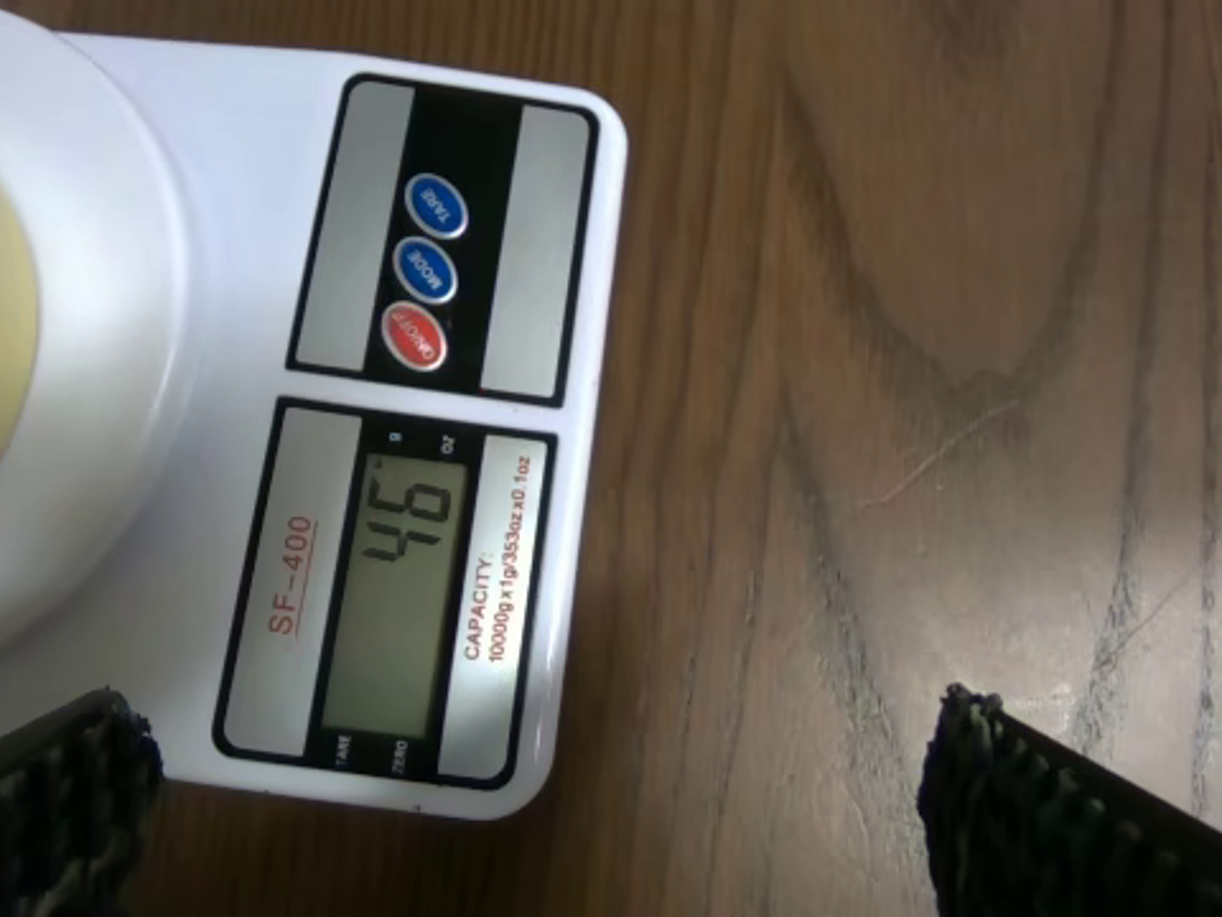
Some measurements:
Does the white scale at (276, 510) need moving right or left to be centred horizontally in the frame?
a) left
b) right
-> b
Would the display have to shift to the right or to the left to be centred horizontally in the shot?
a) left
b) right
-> b
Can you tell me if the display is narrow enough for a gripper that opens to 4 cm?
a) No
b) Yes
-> b
